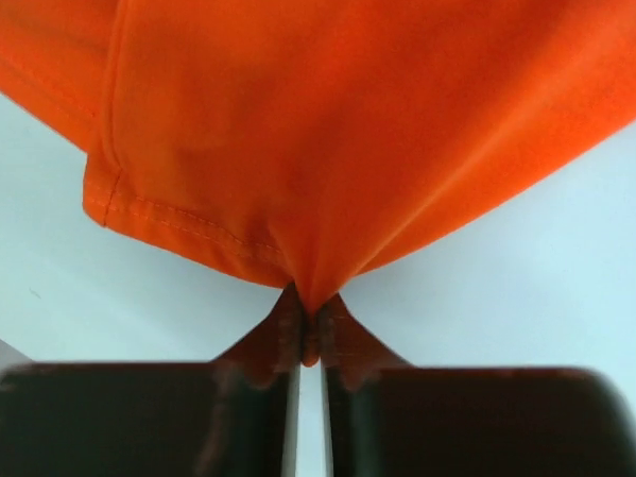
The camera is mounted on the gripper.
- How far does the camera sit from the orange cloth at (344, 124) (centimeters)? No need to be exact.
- 11 cm
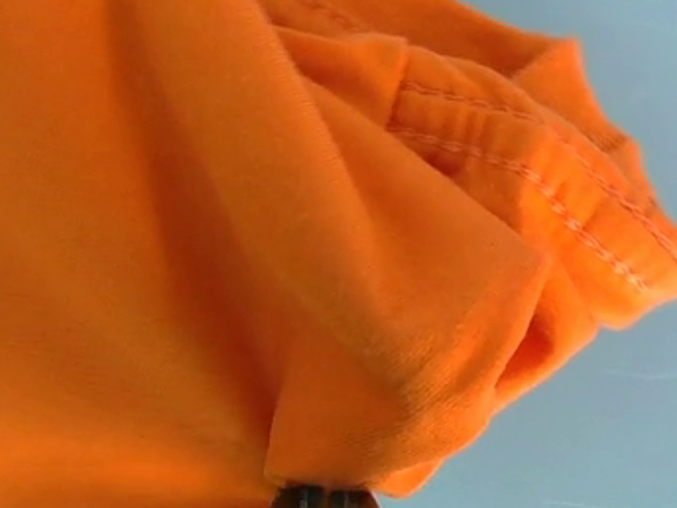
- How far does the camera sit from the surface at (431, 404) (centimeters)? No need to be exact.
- 14 cm
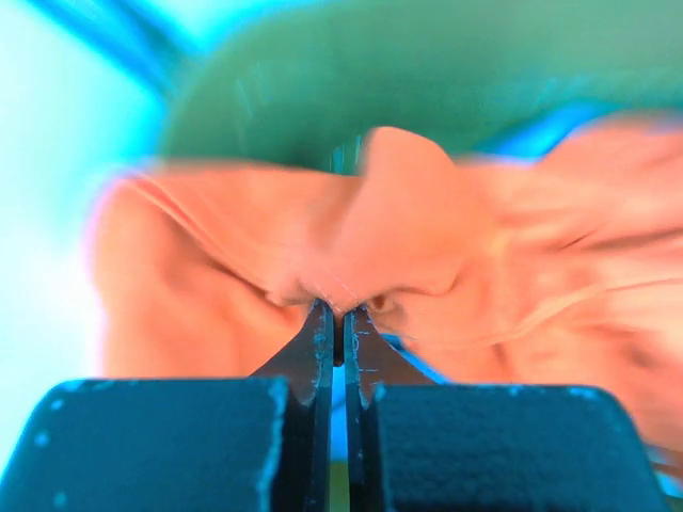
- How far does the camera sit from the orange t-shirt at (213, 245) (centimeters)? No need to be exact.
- 16 cm
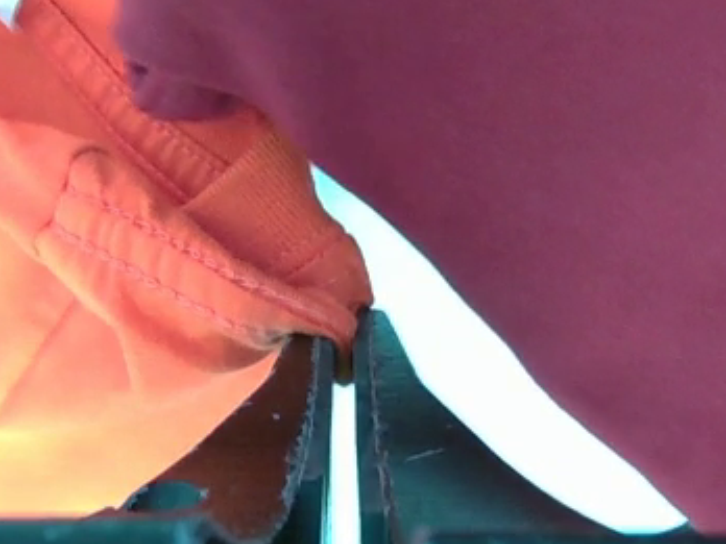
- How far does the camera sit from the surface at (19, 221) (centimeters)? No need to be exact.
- 15 cm
